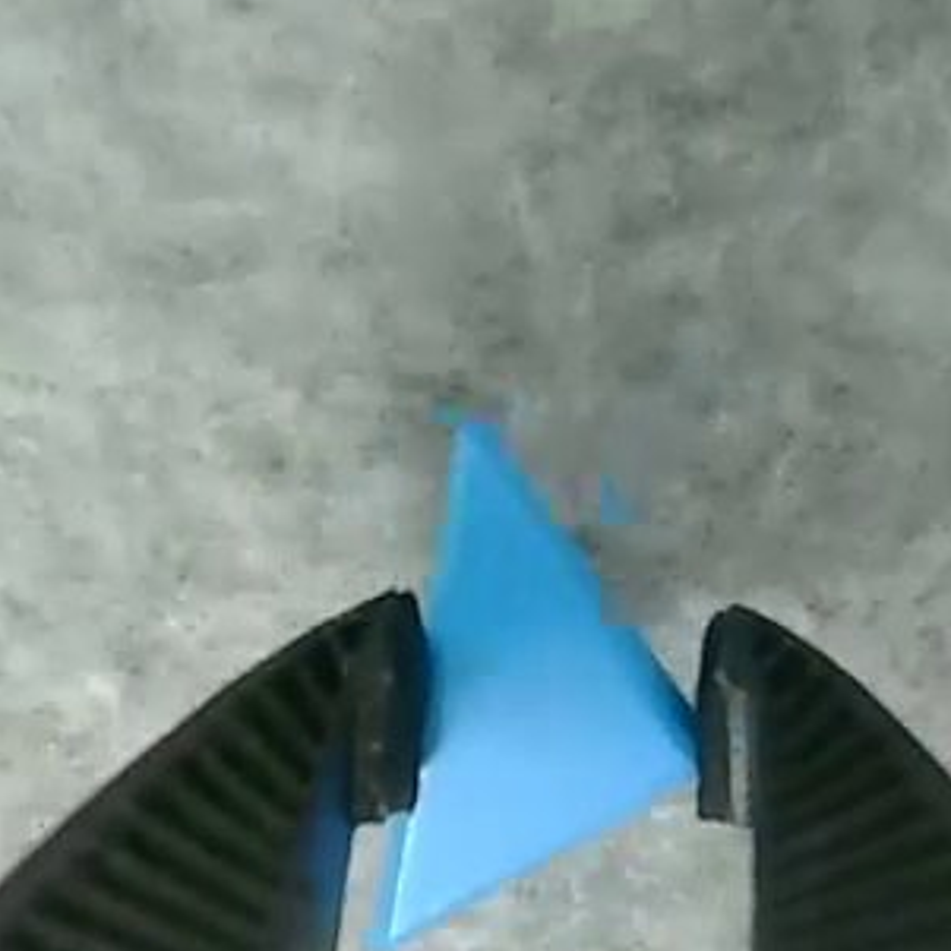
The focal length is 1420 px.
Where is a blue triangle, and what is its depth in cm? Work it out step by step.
Pixel: (522, 677)
Endpoints: (431, 683), (689, 725)
Apparent size = √((689 - 431)² + (725 - 683)²) = 261 px
Real size ≈ 2.2 cm
Distance from the camera = focal length · real size / apparent size = 1420 · 2.2 / 261 = 12.0 cm
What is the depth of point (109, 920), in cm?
8.8
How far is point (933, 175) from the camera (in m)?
0.119
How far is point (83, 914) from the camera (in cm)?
8.9
